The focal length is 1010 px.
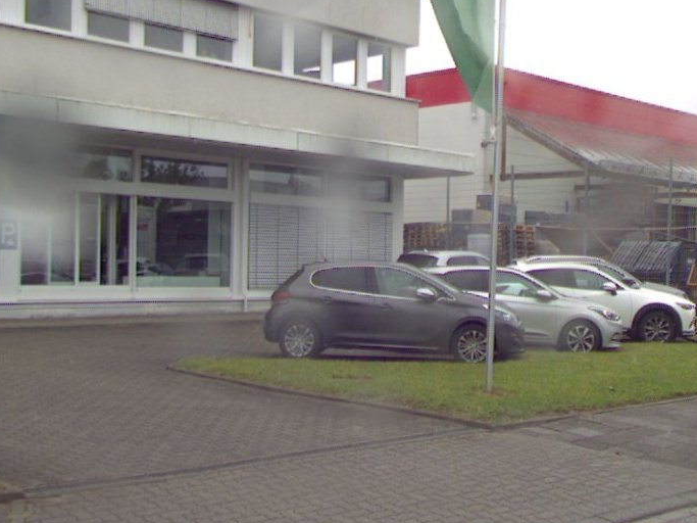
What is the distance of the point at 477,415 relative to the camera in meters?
9.73

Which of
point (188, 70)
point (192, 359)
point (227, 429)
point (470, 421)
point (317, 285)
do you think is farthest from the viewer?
point (188, 70)

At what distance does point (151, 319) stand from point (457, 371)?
982 cm

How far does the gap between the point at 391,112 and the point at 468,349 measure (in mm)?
14325

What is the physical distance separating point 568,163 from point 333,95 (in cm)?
1978

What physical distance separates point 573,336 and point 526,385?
5.85 m

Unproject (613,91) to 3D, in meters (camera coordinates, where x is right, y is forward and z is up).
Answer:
(11.97, 45.97, 7.40)

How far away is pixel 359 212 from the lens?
27400 mm

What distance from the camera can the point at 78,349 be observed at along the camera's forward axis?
15.0 meters

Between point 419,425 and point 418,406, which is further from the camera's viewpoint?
point 418,406

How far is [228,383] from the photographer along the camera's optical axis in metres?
11.9

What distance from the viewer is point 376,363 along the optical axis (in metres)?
13.8

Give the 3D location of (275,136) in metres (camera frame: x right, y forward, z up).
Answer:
(-1.64, 22.60, 2.68)

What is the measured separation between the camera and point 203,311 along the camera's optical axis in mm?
23620

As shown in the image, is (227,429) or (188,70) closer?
(227,429)

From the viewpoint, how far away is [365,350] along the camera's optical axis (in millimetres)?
16712

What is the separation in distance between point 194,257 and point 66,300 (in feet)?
18.2

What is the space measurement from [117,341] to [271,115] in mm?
9805

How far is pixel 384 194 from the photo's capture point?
28.5m

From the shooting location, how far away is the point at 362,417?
32.0 ft

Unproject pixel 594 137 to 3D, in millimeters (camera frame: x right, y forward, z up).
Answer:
(11128, 46137, 5397)

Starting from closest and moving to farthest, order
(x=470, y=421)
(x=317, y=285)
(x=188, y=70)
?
(x=470, y=421)
(x=317, y=285)
(x=188, y=70)

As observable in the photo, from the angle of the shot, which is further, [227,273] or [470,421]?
[227,273]
